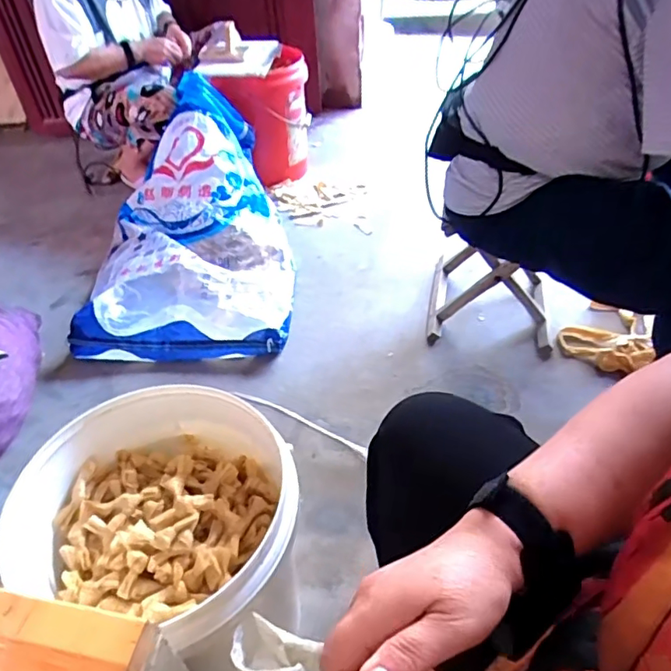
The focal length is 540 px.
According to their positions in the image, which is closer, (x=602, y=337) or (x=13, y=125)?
(x=602, y=337)

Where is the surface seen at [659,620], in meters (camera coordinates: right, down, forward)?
(0.127, 0.112, 0.211)

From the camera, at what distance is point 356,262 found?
1.480 meters

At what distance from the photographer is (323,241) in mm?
1526

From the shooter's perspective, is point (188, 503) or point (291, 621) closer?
point (188, 503)

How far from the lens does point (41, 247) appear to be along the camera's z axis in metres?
1.594

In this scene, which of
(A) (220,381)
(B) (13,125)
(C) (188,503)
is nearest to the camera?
(C) (188,503)

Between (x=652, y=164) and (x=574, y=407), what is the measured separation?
465mm

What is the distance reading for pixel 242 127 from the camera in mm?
1551

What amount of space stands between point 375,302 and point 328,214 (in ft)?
1.504

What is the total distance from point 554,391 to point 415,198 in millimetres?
581

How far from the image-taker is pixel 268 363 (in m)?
1.168

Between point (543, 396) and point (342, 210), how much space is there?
2.864 feet

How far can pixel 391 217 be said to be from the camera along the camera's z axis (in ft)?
4.808

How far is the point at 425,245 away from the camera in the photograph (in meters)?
1.436

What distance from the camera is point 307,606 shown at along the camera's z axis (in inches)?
31.78

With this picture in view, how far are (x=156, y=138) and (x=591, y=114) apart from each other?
1221 mm

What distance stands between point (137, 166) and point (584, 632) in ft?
5.962

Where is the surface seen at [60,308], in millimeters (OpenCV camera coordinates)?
(-696, -68, 1357)

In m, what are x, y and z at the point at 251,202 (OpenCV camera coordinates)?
(-0.229, -0.362, 1.456)

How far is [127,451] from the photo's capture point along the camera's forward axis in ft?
2.304

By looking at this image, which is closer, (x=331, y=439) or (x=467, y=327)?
(x=331, y=439)

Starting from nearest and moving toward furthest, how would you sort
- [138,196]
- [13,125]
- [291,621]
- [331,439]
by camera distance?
[291,621] → [331,439] → [138,196] → [13,125]
